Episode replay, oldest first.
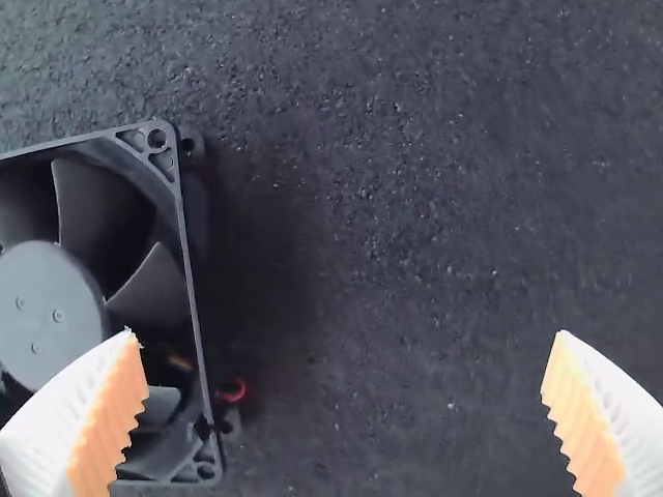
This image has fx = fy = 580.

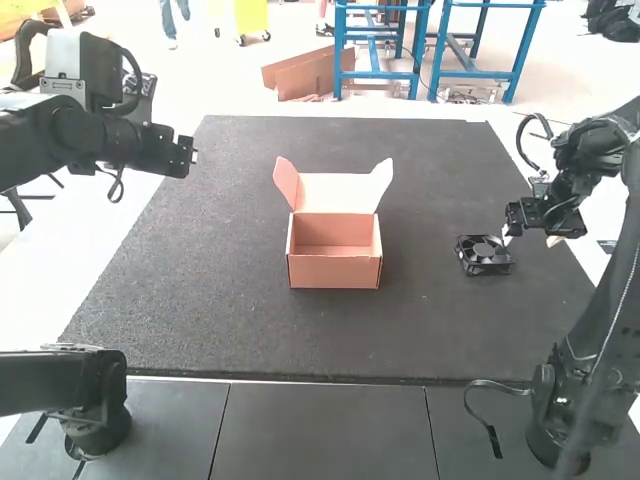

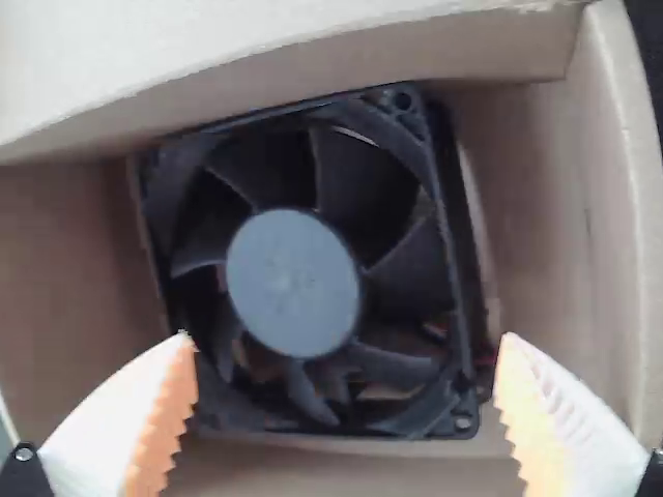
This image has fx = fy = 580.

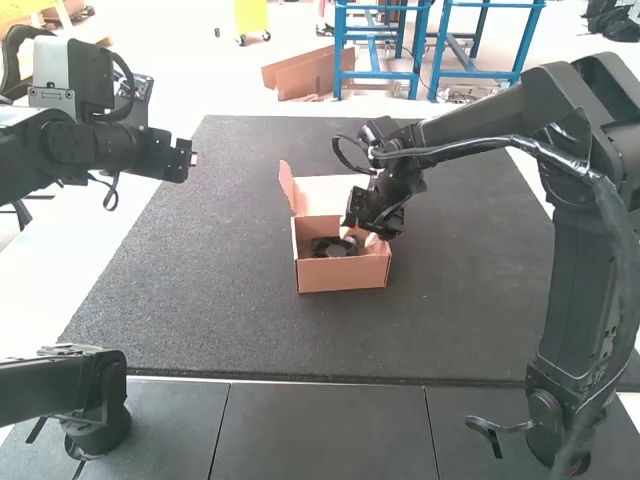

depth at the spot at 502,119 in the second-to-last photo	6.3 inches.
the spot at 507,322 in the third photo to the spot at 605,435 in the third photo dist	3.1 inches.
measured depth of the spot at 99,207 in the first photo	5.1 inches.
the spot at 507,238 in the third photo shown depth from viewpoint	6.6 inches.
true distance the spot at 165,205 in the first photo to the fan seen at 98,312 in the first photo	1.2 inches.
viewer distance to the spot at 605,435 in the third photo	3.8 inches.
